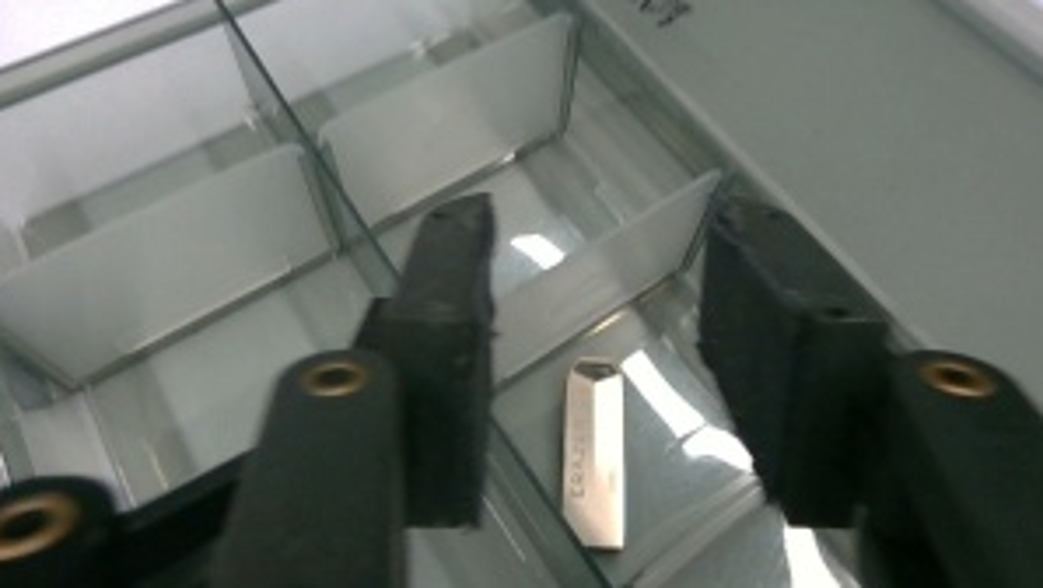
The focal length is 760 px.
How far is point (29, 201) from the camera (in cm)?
17.4
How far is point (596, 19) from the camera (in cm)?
16.7
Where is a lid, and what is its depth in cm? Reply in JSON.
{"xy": [929, 124], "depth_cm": 20.3}
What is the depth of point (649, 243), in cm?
14.9
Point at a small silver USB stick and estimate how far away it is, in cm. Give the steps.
Pixel: (596, 453)
Edge pixels: (565, 455), (621, 455)
Size in pixels = 621 - 565 = 56 px
Actual size ≈ 1.1 cm
Depth = focal length × actual size / size in pixels = 760 × 1.1 / 56 = 14.9 cm
